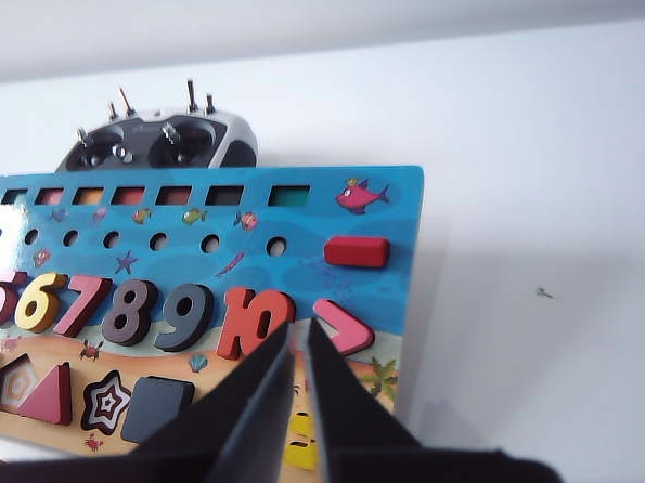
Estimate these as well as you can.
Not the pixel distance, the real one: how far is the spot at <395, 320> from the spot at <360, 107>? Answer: 26.4 centimetres
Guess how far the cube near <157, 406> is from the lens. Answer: 25.7 centimetres or so.
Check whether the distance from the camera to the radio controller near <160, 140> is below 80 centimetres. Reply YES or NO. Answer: YES
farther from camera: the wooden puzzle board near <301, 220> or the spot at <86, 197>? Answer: The more distant is the spot at <86, 197>.
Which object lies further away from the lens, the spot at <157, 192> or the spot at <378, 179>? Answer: The spot at <157, 192> is further away.
